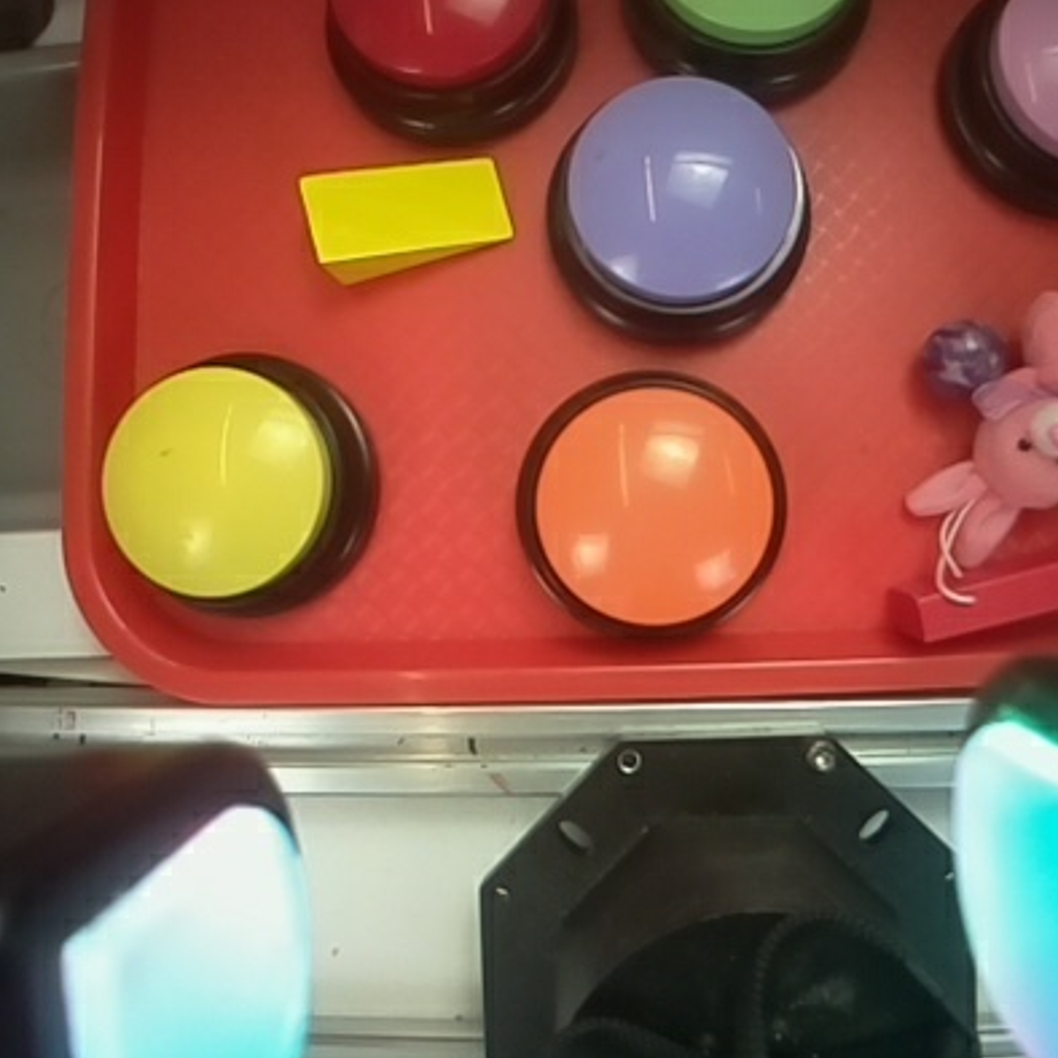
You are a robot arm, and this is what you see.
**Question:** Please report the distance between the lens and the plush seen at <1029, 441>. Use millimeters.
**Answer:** 274 millimeters

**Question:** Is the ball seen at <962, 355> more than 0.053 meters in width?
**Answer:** no

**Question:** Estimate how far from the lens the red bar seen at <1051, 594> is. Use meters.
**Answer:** 0.278 meters

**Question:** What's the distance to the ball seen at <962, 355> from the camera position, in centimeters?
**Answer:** 27.5 centimeters

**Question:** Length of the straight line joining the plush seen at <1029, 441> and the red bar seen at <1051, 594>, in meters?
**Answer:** 0.049 meters

